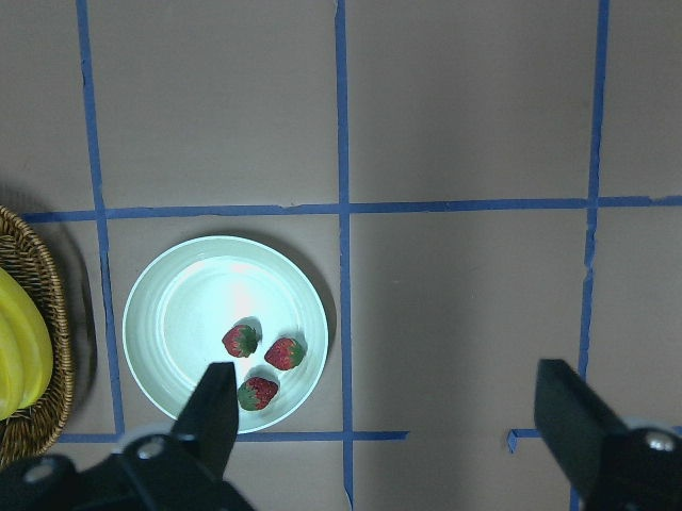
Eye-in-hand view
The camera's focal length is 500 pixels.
Would the gripper still be short of the plate at column 193, row 302 after advancing 44 cm in the direction it points?
No

Before grasping the plate at column 193, row 302, does the gripper need to go left?
Yes

